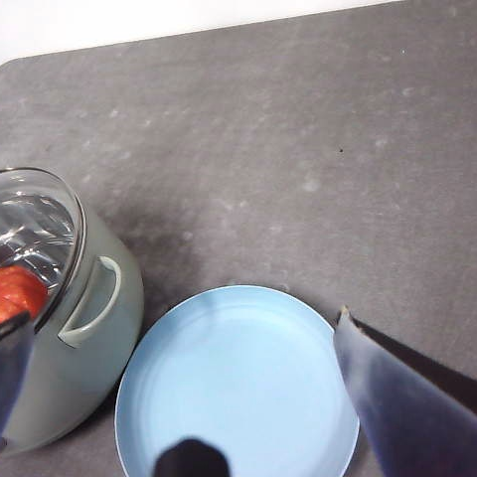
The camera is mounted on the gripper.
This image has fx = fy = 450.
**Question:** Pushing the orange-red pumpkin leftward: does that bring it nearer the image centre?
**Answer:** no

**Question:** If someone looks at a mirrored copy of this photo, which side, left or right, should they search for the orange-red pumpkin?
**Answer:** right

